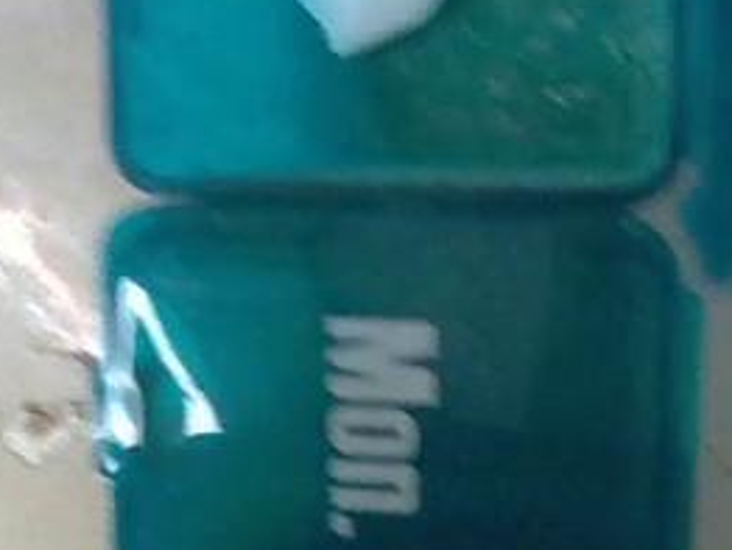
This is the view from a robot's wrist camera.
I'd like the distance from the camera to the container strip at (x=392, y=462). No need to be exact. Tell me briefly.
Seen from the camera, the container strip at (x=392, y=462) lies at a depth of 9 cm.

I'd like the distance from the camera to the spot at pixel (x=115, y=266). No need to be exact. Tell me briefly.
Seen from the camera, the spot at pixel (x=115, y=266) lies at a depth of 9 cm.

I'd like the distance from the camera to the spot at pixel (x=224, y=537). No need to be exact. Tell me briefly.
Seen from the camera, the spot at pixel (x=224, y=537) lies at a depth of 9 cm.

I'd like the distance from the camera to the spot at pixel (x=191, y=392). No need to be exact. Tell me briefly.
Seen from the camera, the spot at pixel (x=191, y=392) lies at a depth of 9 cm.

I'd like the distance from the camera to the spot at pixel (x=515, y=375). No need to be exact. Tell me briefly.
Seen from the camera, the spot at pixel (x=515, y=375) lies at a depth of 8 cm.

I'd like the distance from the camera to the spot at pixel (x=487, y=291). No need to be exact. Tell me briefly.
Seen from the camera, the spot at pixel (x=487, y=291) lies at a depth of 8 cm.

